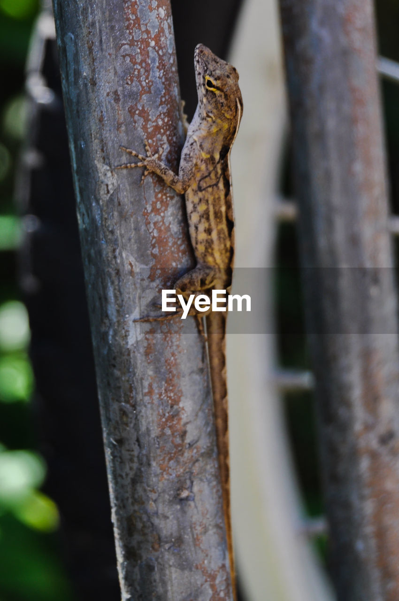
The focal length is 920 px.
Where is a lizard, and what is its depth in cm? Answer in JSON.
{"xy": [210, 225], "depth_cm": 21.4}
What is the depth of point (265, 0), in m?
0.307
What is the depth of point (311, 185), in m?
0.262
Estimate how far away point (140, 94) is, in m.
0.174
